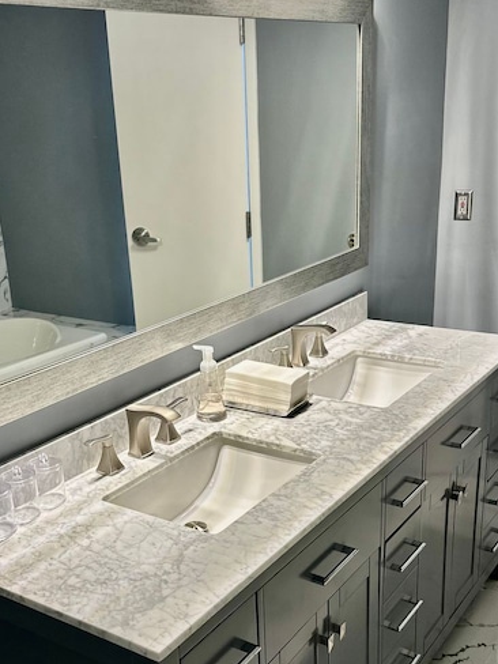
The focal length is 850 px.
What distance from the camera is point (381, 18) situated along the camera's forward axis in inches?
108

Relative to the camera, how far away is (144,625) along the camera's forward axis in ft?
4.01

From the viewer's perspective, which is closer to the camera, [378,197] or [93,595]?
[93,595]

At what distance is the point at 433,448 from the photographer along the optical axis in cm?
205

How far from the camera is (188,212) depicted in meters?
2.05

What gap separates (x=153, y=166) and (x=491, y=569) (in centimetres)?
168

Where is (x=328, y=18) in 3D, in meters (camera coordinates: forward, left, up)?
(2.45, -0.22, 0.86)

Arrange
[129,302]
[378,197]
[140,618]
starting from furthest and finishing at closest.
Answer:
[378,197] → [129,302] → [140,618]

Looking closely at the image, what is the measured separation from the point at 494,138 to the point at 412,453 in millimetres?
1669

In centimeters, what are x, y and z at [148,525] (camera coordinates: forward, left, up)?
(152, 18, -36)

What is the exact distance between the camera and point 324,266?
2.56 m

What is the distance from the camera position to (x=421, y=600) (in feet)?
6.91

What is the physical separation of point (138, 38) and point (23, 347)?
704mm

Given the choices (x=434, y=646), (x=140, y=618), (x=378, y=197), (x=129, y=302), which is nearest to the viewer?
(x=140, y=618)

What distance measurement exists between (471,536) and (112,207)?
4.60ft

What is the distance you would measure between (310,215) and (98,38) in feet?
3.06

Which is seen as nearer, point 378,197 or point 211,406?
point 211,406

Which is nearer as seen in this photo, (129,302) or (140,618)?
(140,618)

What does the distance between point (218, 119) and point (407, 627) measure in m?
1.33

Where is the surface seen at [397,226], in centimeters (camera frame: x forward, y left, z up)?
(305, -52, 37)

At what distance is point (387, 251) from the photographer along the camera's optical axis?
2.98 meters

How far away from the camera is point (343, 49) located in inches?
101

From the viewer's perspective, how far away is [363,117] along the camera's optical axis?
267cm
